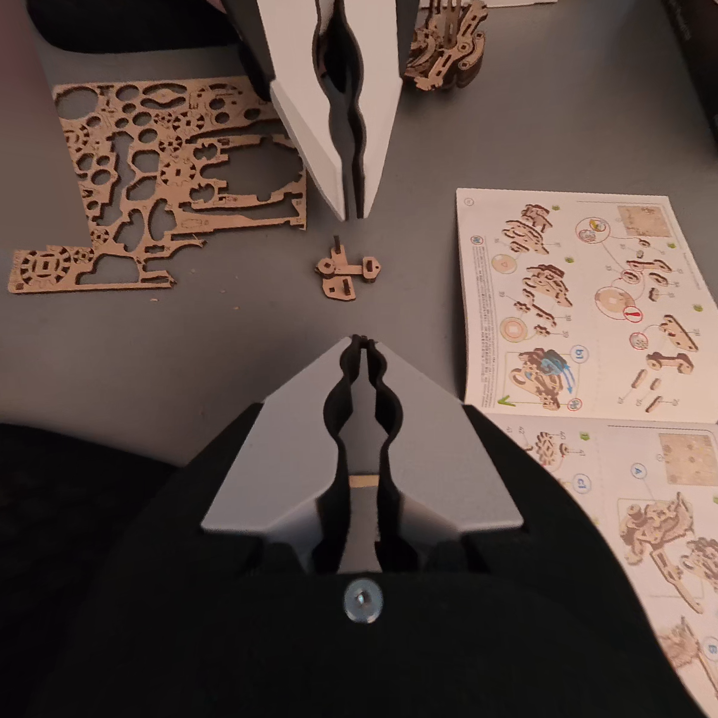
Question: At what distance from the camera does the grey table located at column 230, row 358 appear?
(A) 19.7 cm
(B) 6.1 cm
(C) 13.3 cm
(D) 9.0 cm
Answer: (A) 19.7 cm

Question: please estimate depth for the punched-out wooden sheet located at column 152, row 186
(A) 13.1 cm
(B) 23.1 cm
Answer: (B) 23.1 cm

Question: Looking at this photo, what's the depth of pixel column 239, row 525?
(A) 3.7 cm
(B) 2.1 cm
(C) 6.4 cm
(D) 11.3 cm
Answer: (C) 6.4 cm

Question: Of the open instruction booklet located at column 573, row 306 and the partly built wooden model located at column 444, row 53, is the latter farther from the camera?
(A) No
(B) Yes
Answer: (B) Yes

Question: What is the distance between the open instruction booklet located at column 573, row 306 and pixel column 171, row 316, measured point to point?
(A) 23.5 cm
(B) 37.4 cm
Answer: (A) 23.5 cm

